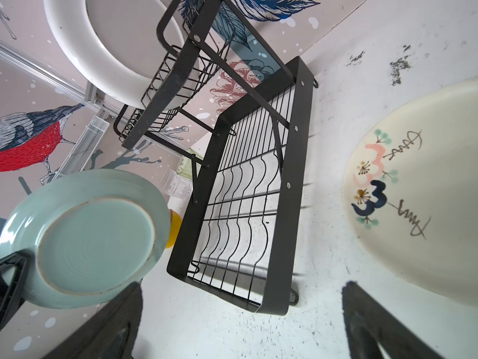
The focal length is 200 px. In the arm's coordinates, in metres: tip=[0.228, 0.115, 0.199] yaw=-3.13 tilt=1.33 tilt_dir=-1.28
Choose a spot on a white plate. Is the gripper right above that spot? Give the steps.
White plate: at (445, 153)
Where the gripper would land: (389, 329)
Gap right in the picture: about 0.116 m
Gap up in the picture: about 0.128 m
Picture right, in the arm's axes = (cos(yaw), sin(yaw)) = (cos(-3.13), sin(-3.13)) = (-1.000, -0.012)
Picture up, in the arm's axes = (-sin(yaw), cos(yaw)) = (0.012, -1.000)
Move = gap right * picture right + gap up * picture up = 0.116 * (-1.000, -0.012) + 0.128 * (0.012, -1.000) = (-0.114, -0.129) m
New position = tip + move = (0.228, 0.115) + (-0.114, -0.129) = (0.114, -0.014) m
Distance to move = sqrt((-0.114)^2 + (-0.129)^2) = 0.172 m
Lined up (within 0.02 m)? 0.172 >= 0.02, so no
